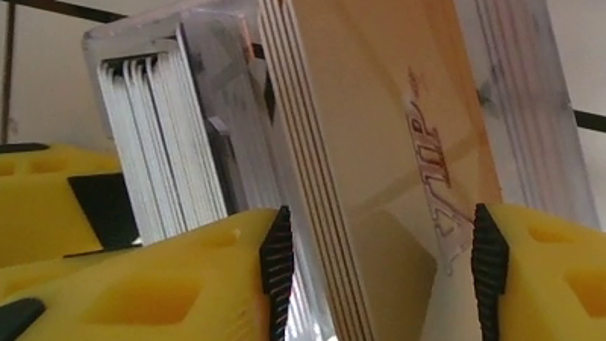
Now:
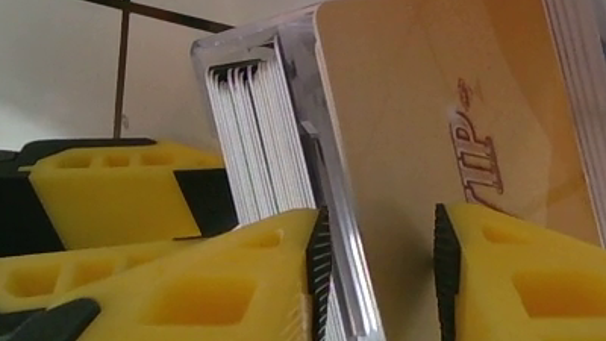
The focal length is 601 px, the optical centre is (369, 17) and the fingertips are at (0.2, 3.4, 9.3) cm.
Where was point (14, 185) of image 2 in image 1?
out of view
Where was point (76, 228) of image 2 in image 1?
out of view
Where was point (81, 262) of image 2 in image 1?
out of view
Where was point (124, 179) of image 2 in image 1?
[10, 190]
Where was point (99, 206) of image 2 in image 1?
out of view
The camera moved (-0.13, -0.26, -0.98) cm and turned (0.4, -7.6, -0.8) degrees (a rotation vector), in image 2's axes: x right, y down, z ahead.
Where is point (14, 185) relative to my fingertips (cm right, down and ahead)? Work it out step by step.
Match in image 1: out of view, so can't triangulate
Estimated depth ≈ 16.7 cm
Right of the camera = (x − centre x) × depth ÷ focal length = (14 − 369) × 16.7 ÷ 601 = -9.9 cm
Down from the camera = (y − centre y) × depth ÷ focal length = (185 − 17) × 16.7 ÷ 601 = 4.7 cm
Offset = (right, down, depth) − fingertips = (-9.9, 4.7, 16.7) − (0.2, 3.4, 9.3) = (-10.1, 1.3, 7.4) cm
Between the fingers? no
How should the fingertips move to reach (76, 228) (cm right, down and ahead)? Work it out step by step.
Match in image 1: out of view, so can't triangulate
Estimated depth ≈ 17.3 cm
Right of the camera = (x − centre x) × depth ÷ focal length = (76 − 369) × 17.3 ÷ 601 = -8.4 cm
Down from the camera = (y − centre y) × depth ÷ focal length = (228 − 17) × 17.3 ÷ 601 = 6.1 cm
Offset = (right, down, depth) − fingertips = (-8.4, 6.1, 17.3) − (0.2, 3.4, 9.3) = (-8.6, 2.7, 8.0) cm
Between the fingers? no
